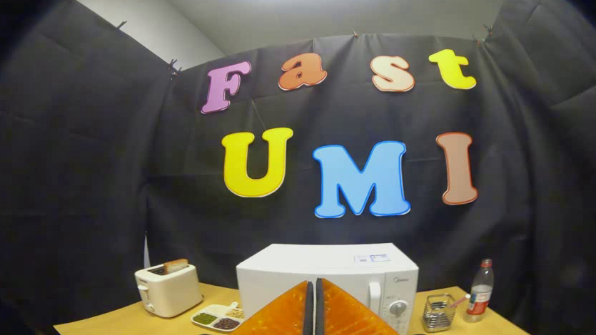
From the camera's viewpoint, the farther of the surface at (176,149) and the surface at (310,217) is the surface at (176,149).
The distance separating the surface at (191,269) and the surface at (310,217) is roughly 47 centimetres.
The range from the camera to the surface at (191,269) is 64 centimetres.
